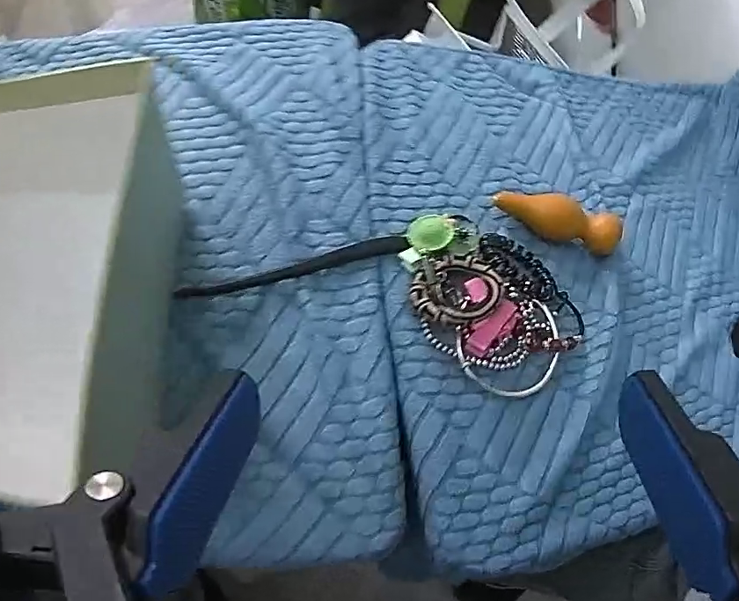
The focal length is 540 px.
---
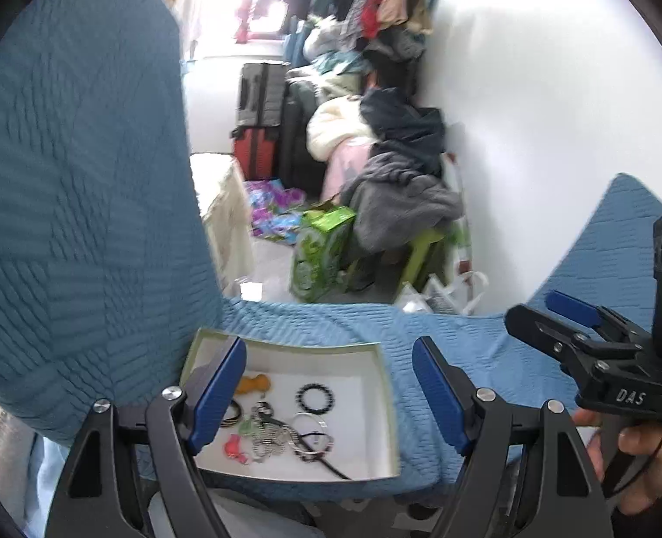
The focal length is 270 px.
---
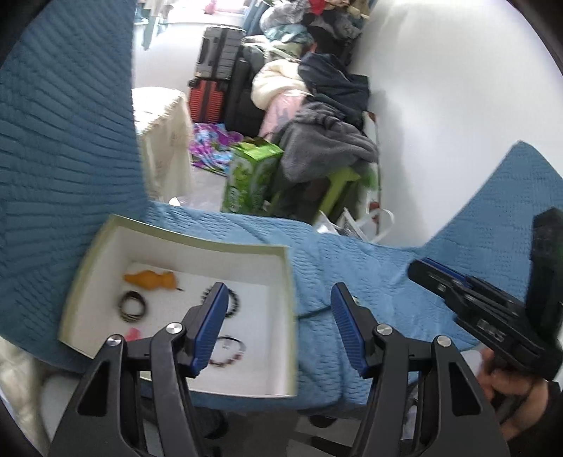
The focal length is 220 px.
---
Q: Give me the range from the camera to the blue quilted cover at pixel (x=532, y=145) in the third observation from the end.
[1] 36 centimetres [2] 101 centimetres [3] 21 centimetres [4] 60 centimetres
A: 1
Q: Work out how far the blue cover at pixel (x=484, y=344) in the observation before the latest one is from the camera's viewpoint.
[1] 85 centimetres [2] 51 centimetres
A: 2
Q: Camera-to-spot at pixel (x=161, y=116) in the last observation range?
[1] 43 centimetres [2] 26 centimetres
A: 1
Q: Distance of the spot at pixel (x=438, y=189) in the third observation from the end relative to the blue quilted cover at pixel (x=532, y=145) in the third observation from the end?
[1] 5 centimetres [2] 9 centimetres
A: 2
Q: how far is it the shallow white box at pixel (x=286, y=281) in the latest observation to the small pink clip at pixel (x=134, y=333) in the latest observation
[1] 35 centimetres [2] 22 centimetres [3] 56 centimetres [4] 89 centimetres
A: 2
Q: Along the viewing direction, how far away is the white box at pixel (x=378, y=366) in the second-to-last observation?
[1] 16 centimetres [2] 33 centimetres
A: 2
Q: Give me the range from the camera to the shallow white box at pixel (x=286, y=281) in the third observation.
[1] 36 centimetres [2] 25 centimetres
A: 2
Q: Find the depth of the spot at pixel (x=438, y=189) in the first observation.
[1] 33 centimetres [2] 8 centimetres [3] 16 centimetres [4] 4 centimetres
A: 1
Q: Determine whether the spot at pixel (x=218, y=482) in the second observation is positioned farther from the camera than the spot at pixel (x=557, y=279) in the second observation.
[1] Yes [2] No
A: 2
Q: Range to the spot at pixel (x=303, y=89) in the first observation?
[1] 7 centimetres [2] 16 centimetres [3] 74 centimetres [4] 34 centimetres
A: 4
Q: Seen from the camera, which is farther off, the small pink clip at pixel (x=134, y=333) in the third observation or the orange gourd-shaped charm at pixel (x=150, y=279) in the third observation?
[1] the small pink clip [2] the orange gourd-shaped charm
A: 2
